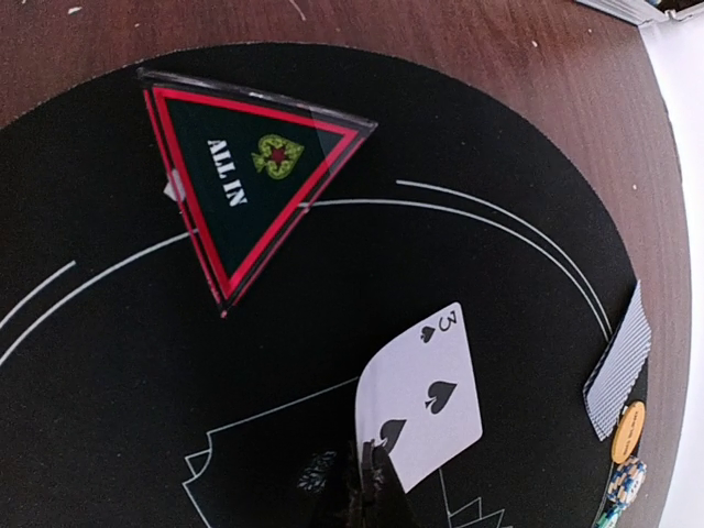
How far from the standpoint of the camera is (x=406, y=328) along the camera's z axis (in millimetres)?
121

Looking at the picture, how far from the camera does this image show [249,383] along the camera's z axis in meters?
0.10

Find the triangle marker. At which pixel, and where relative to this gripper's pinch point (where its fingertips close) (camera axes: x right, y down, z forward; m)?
(248, 182), offset (-0.031, -0.076, 0.004)

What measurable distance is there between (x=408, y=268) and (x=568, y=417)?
0.441ft

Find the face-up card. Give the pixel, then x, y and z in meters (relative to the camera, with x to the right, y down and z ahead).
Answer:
(424, 391), at (0.023, 0.045, 0.122)

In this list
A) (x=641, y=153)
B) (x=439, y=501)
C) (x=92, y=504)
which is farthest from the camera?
(x=641, y=153)

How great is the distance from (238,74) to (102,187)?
0.05 m

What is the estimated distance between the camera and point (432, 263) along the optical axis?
125mm

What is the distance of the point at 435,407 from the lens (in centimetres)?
12.5

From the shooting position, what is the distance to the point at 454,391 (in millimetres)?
129

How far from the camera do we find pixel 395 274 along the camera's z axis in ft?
0.39

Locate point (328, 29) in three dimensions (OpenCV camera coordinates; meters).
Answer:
(-0.010, -0.078, 0.110)

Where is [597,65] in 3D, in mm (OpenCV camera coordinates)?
(157, -128, 186)

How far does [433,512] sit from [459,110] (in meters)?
0.16

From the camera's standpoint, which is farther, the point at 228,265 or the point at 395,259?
the point at 395,259

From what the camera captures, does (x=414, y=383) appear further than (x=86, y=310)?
Yes

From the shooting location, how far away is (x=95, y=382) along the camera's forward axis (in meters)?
0.08

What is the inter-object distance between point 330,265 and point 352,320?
18mm

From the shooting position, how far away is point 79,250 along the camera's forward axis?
7.9cm
